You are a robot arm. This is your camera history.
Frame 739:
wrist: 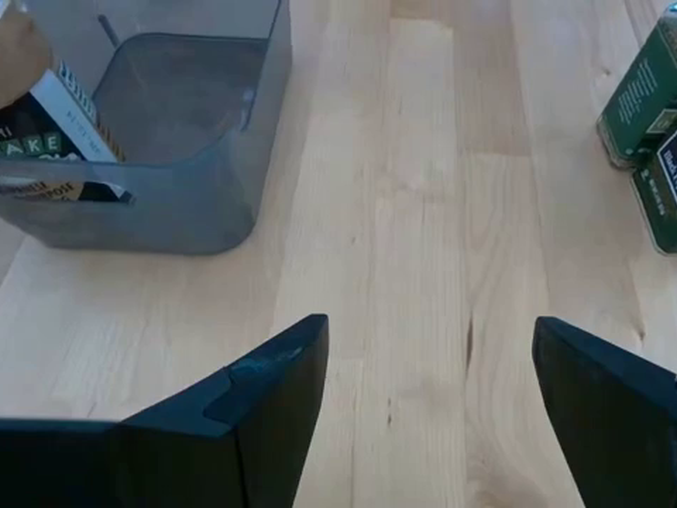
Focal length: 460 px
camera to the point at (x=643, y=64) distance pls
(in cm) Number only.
23.4

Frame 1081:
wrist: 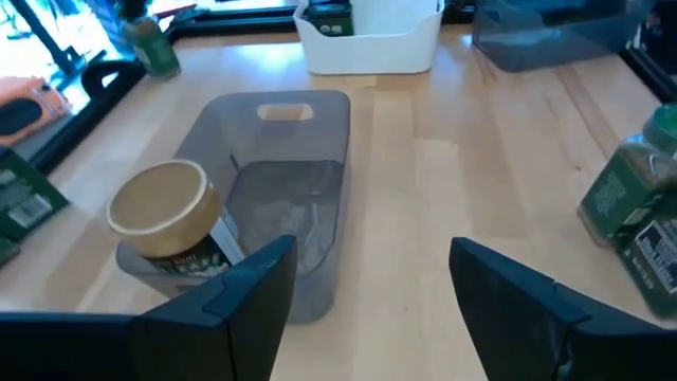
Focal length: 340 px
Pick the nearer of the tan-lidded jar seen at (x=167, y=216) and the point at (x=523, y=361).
point at (x=523, y=361)

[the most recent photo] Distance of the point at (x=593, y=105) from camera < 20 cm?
No

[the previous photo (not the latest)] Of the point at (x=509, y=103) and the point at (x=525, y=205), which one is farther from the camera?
point at (x=509, y=103)

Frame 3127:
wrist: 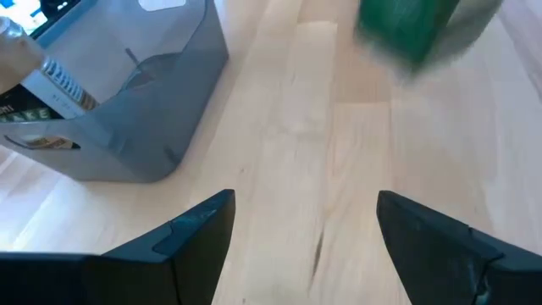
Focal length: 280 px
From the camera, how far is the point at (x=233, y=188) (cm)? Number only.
20.0

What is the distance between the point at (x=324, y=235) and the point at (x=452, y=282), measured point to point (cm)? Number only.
10.5

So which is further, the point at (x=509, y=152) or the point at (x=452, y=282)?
point at (x=509, y=152)

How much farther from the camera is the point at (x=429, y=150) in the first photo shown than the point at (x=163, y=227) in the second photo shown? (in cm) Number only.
9.8

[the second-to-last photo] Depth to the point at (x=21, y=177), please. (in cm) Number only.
33.2

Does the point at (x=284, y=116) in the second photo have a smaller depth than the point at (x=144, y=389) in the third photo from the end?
No

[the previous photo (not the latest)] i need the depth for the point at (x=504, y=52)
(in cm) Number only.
45.5

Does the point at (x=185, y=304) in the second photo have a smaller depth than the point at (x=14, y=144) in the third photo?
Yes

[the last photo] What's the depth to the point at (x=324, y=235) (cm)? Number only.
16.6

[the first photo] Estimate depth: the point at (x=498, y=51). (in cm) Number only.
33.1

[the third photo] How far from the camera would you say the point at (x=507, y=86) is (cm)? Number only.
20.0

